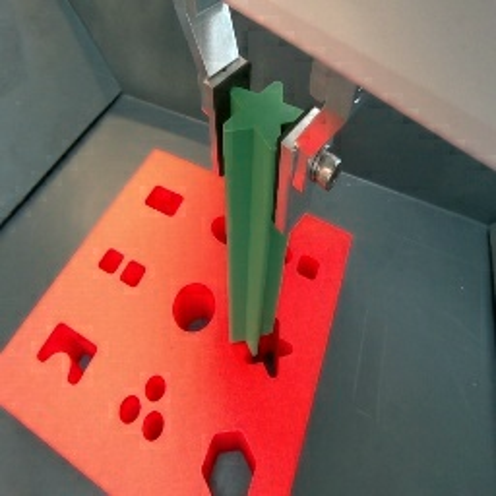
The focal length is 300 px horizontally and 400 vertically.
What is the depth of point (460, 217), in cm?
37.1
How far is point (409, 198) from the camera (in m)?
0.39
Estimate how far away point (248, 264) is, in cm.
17.2
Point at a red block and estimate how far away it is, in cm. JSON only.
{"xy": [126, 367], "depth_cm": 23.0}
